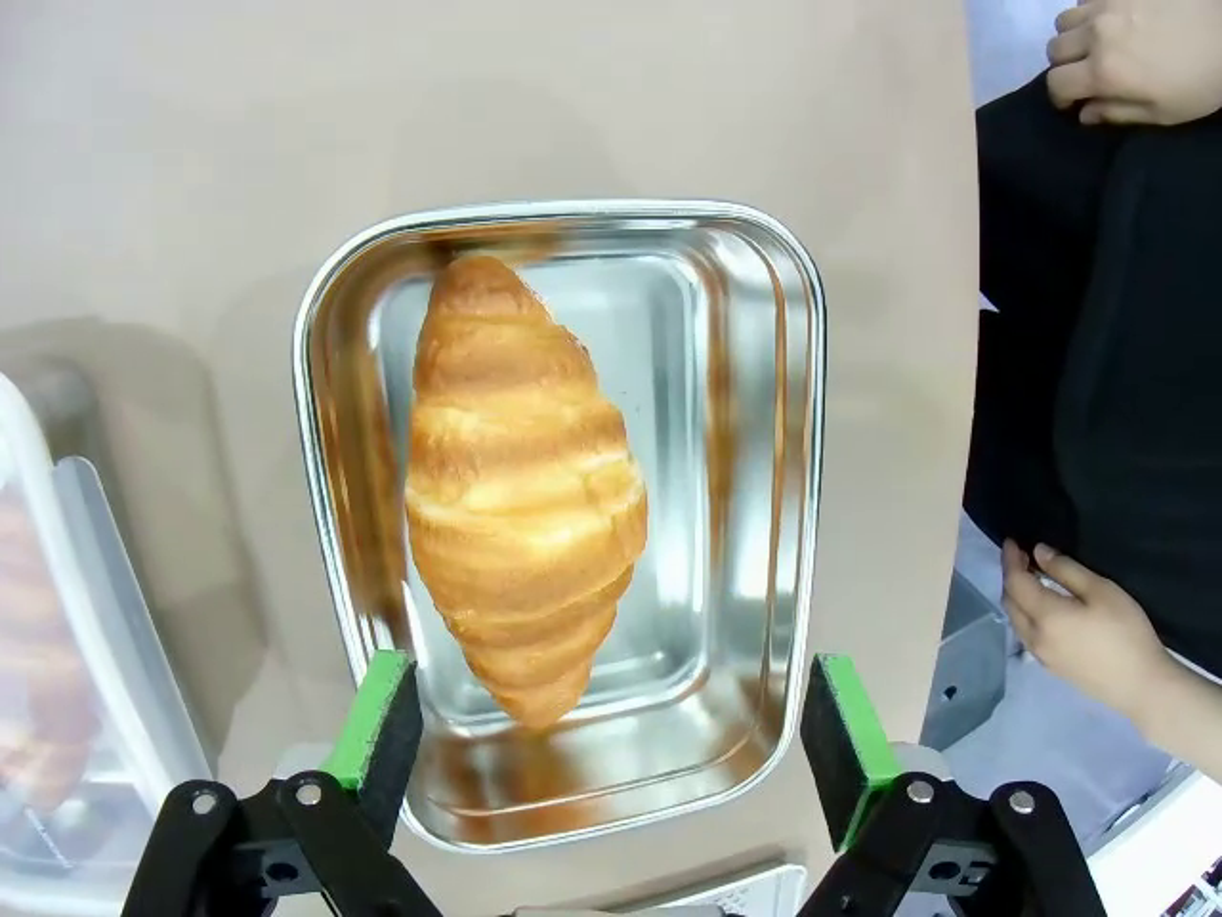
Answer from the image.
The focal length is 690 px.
1. How far is the croissant seen at (520, 512) from where the picture was taken (centimetres)? Round it.
17 cm
2. Can the hand, opened 4 cm, get around the croissant seen at (520, 512)?
nope
3. Guess how far the steel tin seen at (762, 575) is from the lens. Measure in centimetres. Round it.
21 cm
